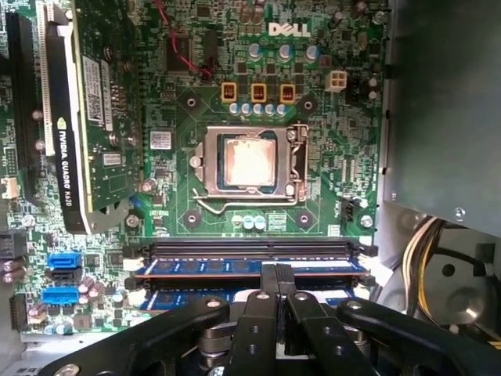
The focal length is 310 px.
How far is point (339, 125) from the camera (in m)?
0.20
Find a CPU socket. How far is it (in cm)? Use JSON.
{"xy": [253, 164], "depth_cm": 19.9}
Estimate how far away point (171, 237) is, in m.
0.21
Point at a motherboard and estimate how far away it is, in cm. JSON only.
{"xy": [164, 124], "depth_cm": 19.8}
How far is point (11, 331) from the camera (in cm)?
20.5
